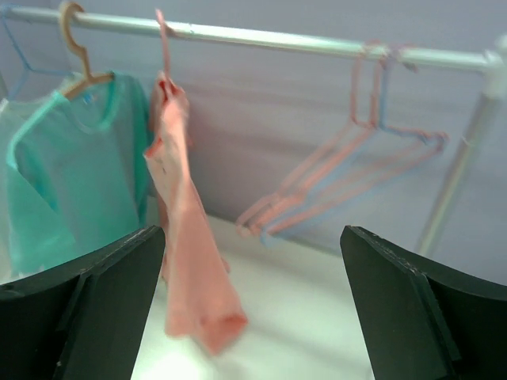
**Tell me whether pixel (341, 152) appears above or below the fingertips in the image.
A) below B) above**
B

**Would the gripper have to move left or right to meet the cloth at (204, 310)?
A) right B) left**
B

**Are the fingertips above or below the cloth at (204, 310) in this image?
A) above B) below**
A

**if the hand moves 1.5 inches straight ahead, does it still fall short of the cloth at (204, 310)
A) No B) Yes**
B

